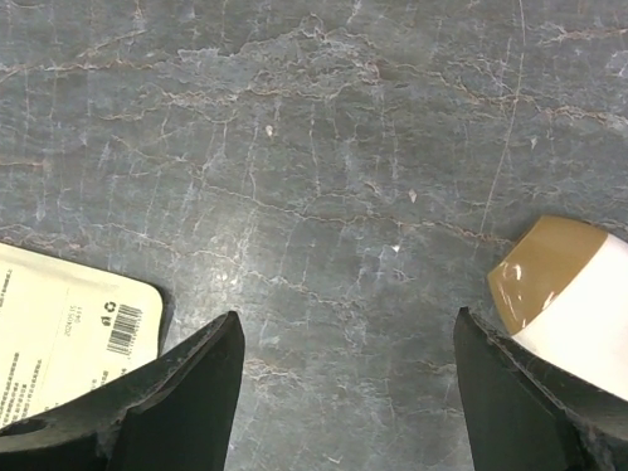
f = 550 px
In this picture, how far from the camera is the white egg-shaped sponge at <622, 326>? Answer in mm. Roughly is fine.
197 mm

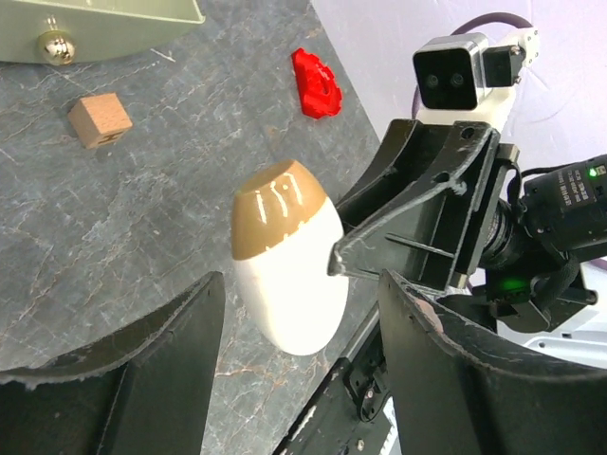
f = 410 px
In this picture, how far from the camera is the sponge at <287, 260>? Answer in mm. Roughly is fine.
180 mm

